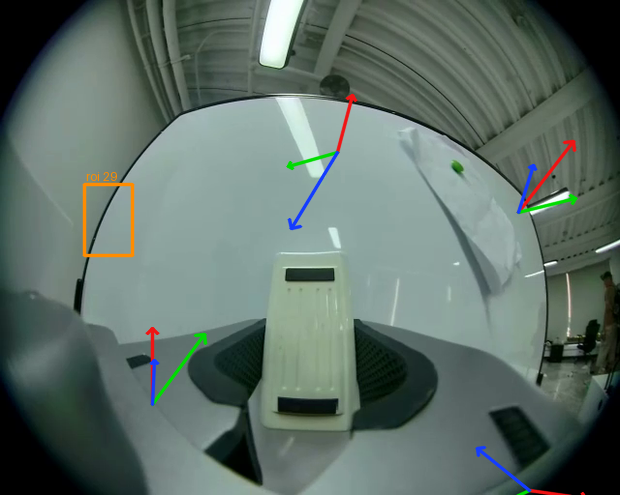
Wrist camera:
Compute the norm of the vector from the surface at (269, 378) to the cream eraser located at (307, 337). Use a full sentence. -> From the surface at (269, 378) to the cream eraser located at (307, 337) it is 3.8 cm.
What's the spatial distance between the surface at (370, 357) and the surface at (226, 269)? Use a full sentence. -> The estimated distance from the surface at (226, 269) to the surface at (370, 357) is 13.8 cm.
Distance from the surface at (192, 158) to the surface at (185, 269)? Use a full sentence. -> The actual distance between the surface at (185, 269) and the surface at (192, 158) is close to 20.0 cm.
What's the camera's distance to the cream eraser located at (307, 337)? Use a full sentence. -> In this image, the depth of the cream eraser located at (307, 337) is roughly 8.6 cm.
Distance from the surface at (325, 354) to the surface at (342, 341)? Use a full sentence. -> The surface at (325, 354) lies at a distance from the surface at (342, 341) of about 1.3 cm.
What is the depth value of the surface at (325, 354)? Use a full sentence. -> The camera sees the surface at (325, 354) at a depth of 8.2 cm.
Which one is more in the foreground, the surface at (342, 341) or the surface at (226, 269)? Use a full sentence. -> Comparing the surface at (342, 341) with the surface at (226, 269), the nearer to the camera is the surface at (342, 341).
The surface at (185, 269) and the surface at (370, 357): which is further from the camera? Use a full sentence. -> Measured from the camera, the farther of the surface at (185, 269) and the surface at (370, 357) is the surface at (185, 269).
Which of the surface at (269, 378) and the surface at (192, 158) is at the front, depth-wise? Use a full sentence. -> Of the surface at (269, 378) and the surface at (192, 158), the one in front from the camera's view is the surface at (269, 378).
